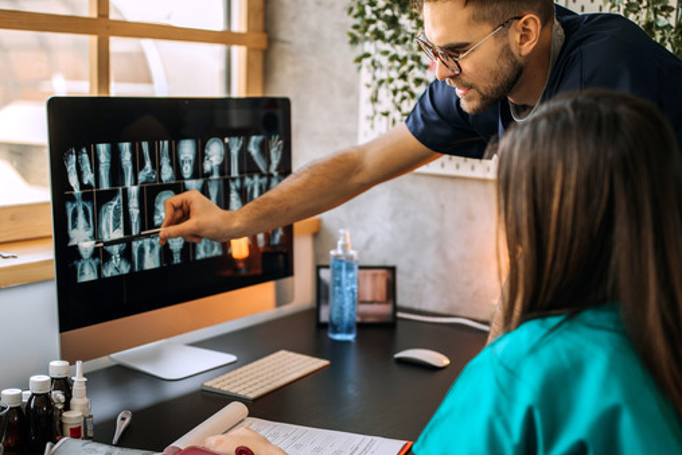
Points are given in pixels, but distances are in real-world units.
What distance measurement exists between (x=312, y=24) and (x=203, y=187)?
3.06 ft

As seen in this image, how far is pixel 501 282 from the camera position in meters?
1.19

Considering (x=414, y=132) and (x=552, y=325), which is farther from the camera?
(x=414, y=132)

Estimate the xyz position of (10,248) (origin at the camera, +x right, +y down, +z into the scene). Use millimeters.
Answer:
(-753, 48, 2138)

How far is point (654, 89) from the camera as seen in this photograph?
1.58 m

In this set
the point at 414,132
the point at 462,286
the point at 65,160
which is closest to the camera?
the point at 65,160

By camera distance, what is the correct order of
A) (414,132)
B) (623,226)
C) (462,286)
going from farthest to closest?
(462,286), (414,132), (623,226)

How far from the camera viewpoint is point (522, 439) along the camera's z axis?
3.33 feet

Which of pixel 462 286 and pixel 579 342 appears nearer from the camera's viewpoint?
pixel 579 342

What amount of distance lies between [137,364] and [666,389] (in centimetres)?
126

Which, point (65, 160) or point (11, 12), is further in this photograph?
point (11, 12)

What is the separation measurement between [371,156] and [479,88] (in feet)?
1.44

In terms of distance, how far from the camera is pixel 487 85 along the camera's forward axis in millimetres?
1752

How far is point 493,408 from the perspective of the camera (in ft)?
3.39

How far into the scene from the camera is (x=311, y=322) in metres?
2.42

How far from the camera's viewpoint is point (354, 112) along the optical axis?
2676 mm

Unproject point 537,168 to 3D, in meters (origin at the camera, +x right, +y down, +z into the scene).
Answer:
(0.22, -0.07, 1.05)

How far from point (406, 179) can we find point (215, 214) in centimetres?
80

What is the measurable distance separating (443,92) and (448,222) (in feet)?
1.95

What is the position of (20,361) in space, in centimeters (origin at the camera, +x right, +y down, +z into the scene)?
(-67, 28, 195)

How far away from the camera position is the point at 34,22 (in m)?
2.18

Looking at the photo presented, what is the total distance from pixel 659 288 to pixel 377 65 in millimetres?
1647

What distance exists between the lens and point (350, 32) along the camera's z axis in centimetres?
261
